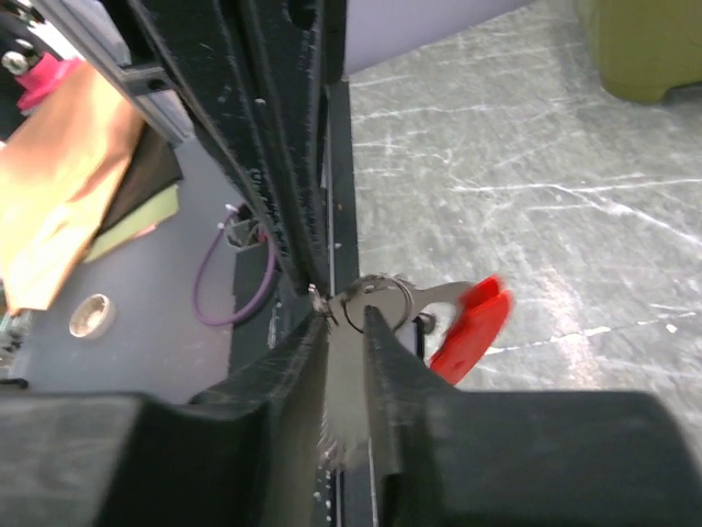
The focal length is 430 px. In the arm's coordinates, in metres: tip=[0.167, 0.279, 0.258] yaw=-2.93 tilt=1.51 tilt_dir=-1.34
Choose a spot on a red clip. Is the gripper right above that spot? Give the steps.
Red clip: pixel (486, 304)
Where the gripper would land: (343, 314)
Gap right in the image: about 0.046 m
Gap up in the image: about 0.022 m
Image right, in the arm's axes = (cos(yaw), sin(yaw)) = (cos(-2.93), sin(-2.93)) = (-0.978, -0.210)
Image up, in the arm's axes = (-sin(yaw), cos(yaw)) = (0.210, -0.978)
Move = gap right * image right + gap up * image up = 0.046 * (-0.978, -0.210) + 0.022 * (0.210, -0.978) = (-0.040, -0.031) m
New position = tip + move = (0.167, 0.279) + (-0.040, -0.031) = (0.127, 0.248) m
Distance to move = sqrt((-0.040)^2 + (-0.031)^2) = 0.051 m
Lined up (within 0.02 m)? 0.051 >= 0.02, so no
